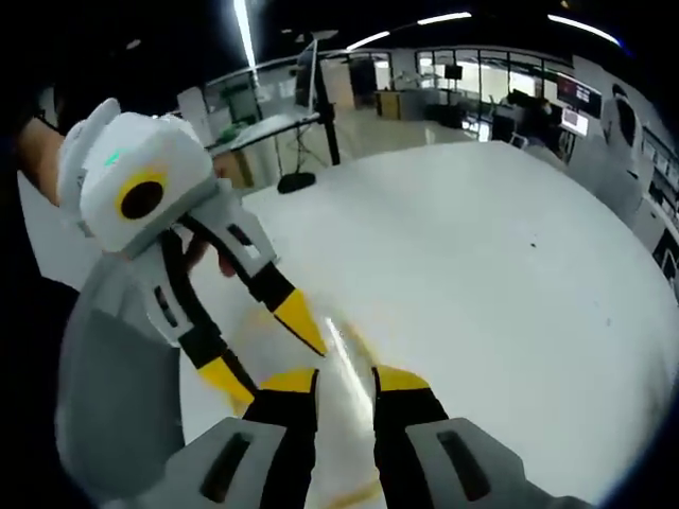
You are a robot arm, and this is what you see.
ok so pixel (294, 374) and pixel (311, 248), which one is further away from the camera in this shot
The farther one is pixel (311, 248).
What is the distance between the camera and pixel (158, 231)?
Looks like 0.097 meters.
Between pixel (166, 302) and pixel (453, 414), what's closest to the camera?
It looks like pixel (166, 302) is nearer.
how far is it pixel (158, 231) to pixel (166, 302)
They're about 0.045 meters apart.
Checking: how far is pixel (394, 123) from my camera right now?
It's roughly 3.732 meters from the lens.
